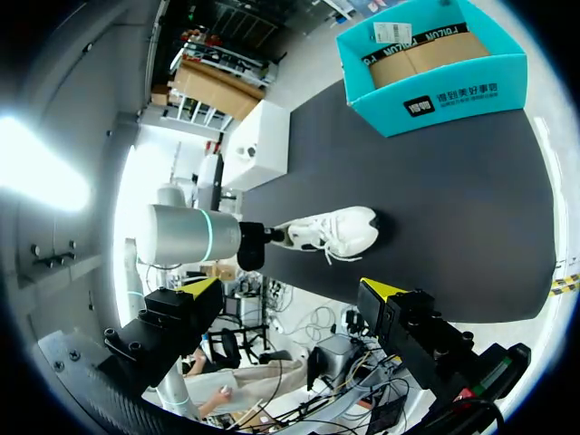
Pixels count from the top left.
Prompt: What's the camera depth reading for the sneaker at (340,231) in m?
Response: 0.38 meters

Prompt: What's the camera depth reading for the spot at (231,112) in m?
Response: 3.46 meters

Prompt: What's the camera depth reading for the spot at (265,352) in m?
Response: 1.96 meters

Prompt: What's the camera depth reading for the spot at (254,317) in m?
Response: 1.97 meters

